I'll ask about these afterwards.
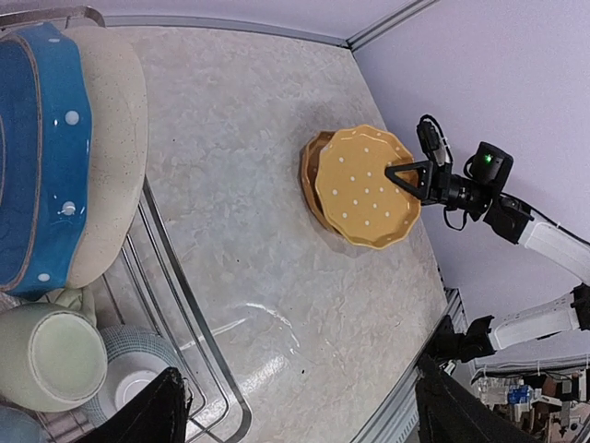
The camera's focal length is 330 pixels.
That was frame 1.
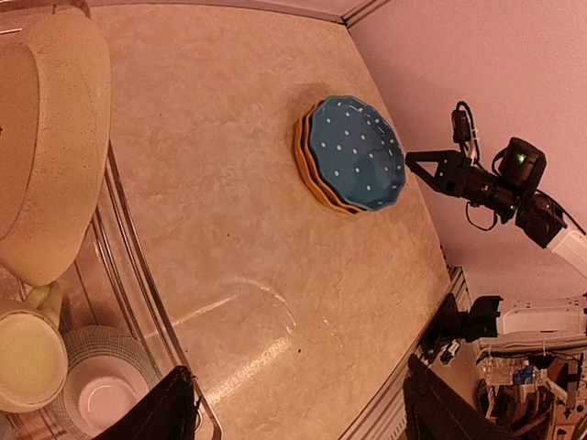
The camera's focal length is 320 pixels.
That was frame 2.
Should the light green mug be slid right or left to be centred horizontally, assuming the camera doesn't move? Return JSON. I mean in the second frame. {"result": "right"}
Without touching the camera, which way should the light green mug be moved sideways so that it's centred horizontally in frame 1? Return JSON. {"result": "right"}
